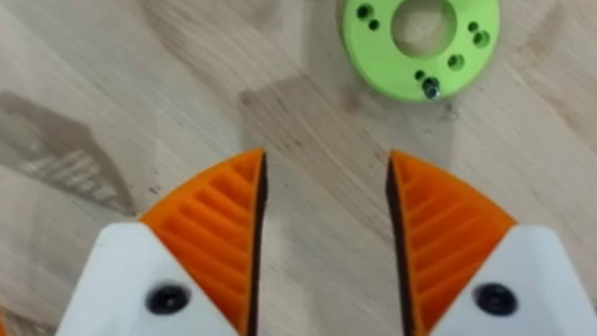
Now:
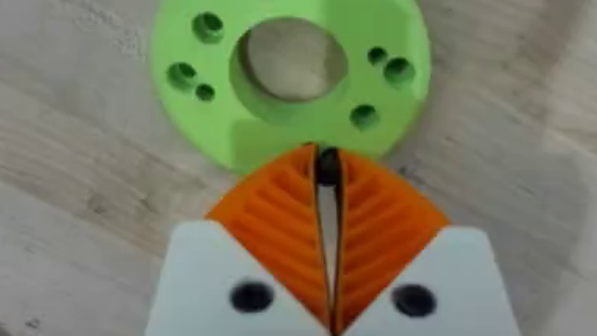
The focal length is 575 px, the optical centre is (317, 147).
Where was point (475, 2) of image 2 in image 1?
[510, 9]
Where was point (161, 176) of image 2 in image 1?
[298, 84]
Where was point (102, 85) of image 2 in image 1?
[285, 14]
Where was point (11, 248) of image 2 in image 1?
[169, 121]
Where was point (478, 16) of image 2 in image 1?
[510, 17]
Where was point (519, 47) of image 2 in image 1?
[528, 40]
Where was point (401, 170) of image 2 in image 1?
[448, 106]
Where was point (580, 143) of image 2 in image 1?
[551, 106]
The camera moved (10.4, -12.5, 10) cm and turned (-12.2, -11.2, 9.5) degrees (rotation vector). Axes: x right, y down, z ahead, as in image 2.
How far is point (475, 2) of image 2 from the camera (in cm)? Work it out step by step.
Same point in image 1: (510, 9)
Lens distortion: small
Without the rotation = (510, 9) rotated by (12.2, 11.2, -9.5) degrees = (628, -197)
Shift in y = -197 − 2 = -199 px
Pixels from centre = -197 − 147 = -344 px
Depth = (focal length × move down − pixels from centre × move ahead) / shift = (575 × (-12.5) − (-344) × 10) / (-199) = (-7187.5 − (-3440)) / (-199) = -3747.5 / (-199) = 18.8 cm
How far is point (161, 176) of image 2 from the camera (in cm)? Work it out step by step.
Same point in image 1: (298, 84)
Lens distortion: small
Without the rotation = (298, 84) rotated by (12.2, 11.2, -9.5) degrees = (391, -51)
Shift in x = 391 − 161 = 230 px
Pixels from centre = 391 − 317 = 74 px
Depth = (focal length × move right − pixels from centre × move ahead) / shift = (575 × 10.4 − 74 × 10) / 230 = (5980 − 740) / 230 = 5240 / 230 = 22.8 cm
